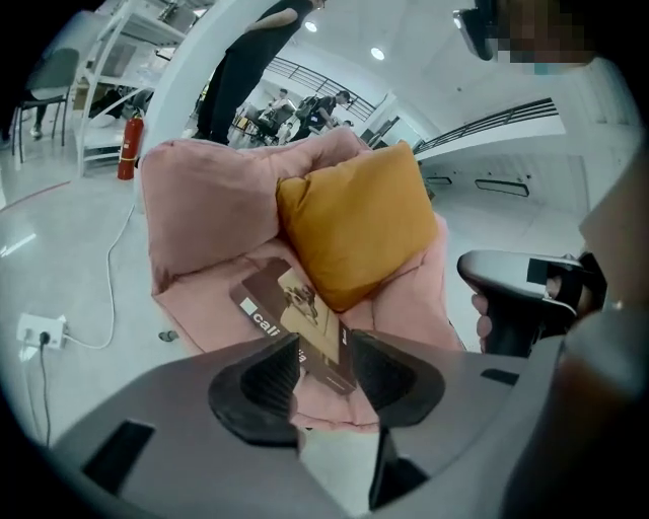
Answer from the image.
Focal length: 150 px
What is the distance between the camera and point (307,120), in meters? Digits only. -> 1.808
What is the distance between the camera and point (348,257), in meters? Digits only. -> 0.358
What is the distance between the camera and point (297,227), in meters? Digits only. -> 0.323
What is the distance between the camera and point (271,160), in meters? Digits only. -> 0.295
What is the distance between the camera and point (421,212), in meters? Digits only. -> 0.423
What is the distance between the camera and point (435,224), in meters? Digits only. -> 0.484
